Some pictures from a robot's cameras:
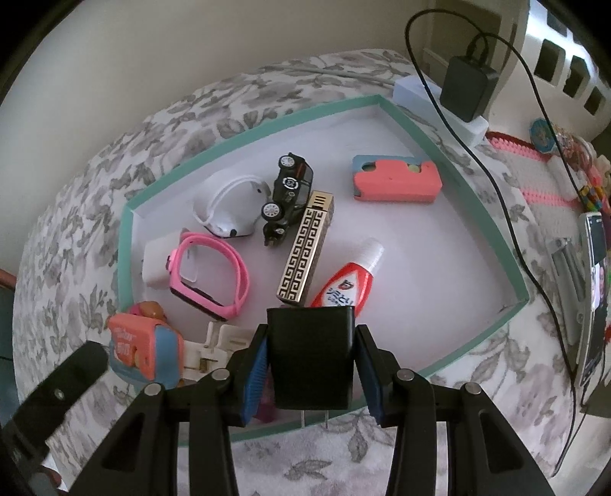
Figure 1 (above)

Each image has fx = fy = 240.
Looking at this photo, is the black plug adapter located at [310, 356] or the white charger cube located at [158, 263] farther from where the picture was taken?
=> The white charger cube.
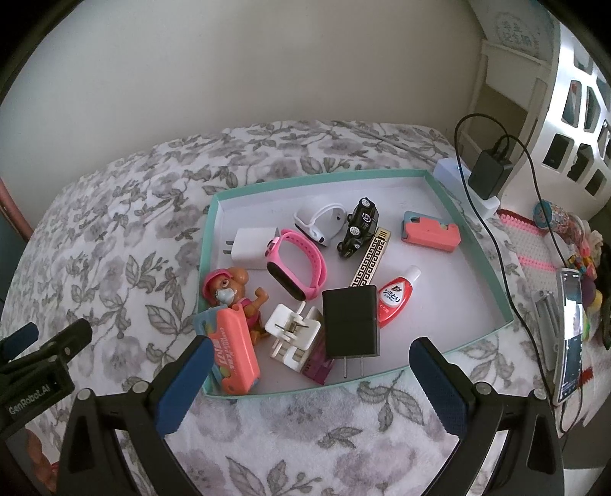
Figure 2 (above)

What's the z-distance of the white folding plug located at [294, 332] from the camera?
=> 6.5in.
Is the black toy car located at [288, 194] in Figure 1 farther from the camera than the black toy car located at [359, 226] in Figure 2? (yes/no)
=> No.
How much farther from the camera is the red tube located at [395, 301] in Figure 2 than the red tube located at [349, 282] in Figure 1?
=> 2.2in.
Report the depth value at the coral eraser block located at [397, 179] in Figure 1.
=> 6.2in.
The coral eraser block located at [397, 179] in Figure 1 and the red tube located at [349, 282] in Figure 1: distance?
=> 3.5in.
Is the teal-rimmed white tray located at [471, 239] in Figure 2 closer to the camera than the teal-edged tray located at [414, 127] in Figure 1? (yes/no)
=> No.
